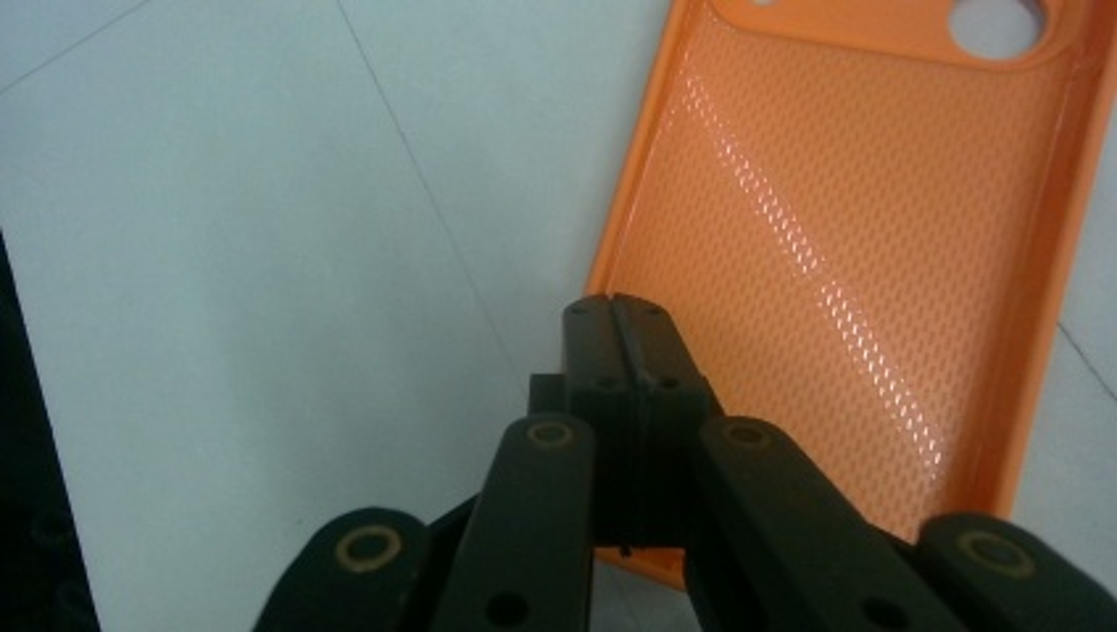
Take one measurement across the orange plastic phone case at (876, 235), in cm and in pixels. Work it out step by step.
Real size ≈ 8.2 cm
Edges: (622, 172), (1064, 283)
Size in the image = √((1064 - 622)² + (283 - 172)²) = 456 px
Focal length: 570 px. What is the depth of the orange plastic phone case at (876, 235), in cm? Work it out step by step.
Depth = focal length × real size / size in the image = 570 × 8.2 / 456 = 10.2 cm
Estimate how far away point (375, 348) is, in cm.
12.4
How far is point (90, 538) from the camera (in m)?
0.130
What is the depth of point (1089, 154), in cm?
10.2
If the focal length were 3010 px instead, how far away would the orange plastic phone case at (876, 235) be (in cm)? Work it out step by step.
Depth = focal length × real size / size in the image = 3010 × 8.2 / 456 = 54.1 cm
